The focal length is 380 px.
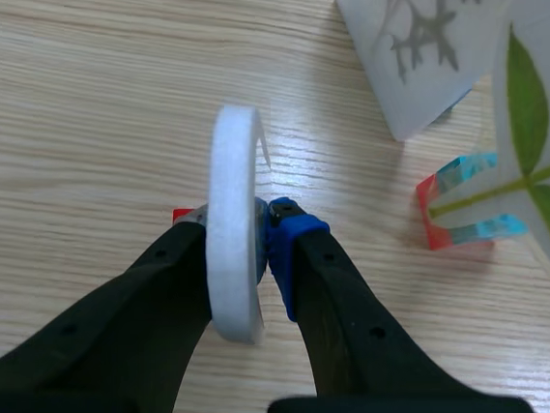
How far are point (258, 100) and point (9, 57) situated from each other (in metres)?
0.121

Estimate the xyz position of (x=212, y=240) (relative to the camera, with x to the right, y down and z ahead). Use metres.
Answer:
(-0.013, 0.007, 0.079)

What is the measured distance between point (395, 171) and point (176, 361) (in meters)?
0.135

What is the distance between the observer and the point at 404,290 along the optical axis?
17.0cm

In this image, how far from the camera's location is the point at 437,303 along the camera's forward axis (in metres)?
0.169

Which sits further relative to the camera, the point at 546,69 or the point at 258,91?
the point at 258,91

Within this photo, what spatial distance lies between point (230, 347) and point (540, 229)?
0.121 m

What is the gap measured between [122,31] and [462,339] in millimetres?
221

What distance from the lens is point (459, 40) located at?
0.387 feet

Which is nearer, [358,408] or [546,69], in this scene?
[358,408]

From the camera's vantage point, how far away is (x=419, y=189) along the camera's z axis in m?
0.177

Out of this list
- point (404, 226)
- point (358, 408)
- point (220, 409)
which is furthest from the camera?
point (404, 226)

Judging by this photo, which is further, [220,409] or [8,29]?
[8,29]

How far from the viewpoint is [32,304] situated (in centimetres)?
15.8

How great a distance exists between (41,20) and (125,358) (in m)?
0.191

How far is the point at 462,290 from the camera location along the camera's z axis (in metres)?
0.172

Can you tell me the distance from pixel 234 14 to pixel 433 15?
11.1cm

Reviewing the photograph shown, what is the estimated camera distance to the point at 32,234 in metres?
0.165

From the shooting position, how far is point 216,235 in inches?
3.11

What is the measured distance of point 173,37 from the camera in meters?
0.193

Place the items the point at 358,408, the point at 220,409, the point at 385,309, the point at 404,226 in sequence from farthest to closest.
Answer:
the point at 404,226, the point at 220,409, the point at 385,309, the point at 358,408

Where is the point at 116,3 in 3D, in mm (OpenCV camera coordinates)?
(-82, -105, 195)

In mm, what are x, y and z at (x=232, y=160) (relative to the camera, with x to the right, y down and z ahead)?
(-9, -10, 80)
